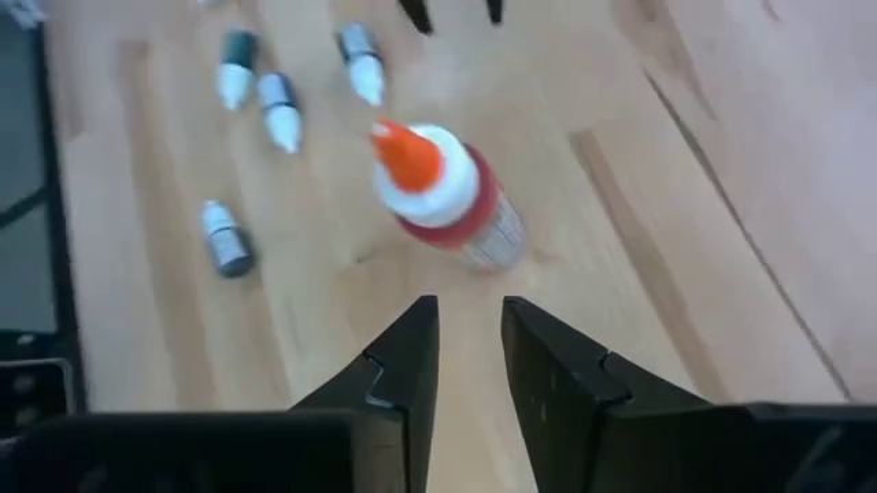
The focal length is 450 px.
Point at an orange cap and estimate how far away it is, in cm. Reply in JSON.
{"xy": [409, 155], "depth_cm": 11.3}
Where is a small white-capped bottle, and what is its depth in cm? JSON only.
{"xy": [358, 48], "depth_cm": 23.6}
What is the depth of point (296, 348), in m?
0.233
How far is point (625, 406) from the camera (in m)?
0.060
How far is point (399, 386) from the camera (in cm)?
6.5
